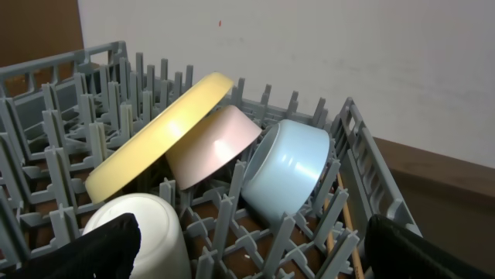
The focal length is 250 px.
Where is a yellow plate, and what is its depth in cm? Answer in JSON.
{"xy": [151, 142], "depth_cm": 18.4}
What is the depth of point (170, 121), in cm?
18.8
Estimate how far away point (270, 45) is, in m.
0.551
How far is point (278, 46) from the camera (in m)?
0.549
